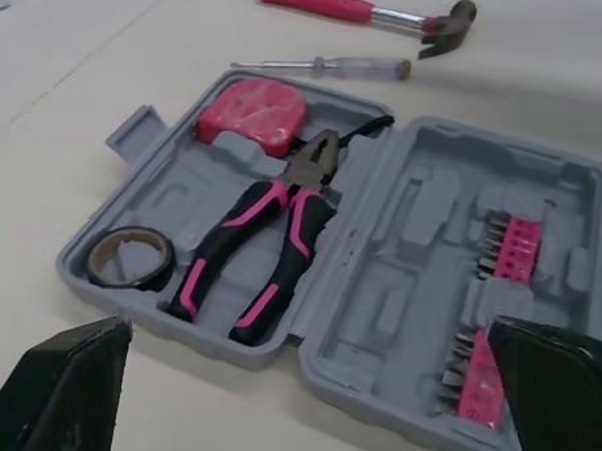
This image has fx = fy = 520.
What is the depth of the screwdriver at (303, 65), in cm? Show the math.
Physical size ~ 13.2 cm
Opposite edges: (231, 63), (409, 70)
Size in the image = sqrt((409 - 231)**2 + (70 - 63)**2) = 178 px
Depth = focal length * physical size / size in the image = 520 * 13.2 / 178 = 38.6 cm
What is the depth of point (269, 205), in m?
0.274
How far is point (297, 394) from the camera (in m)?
0.223
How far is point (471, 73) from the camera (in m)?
0.378
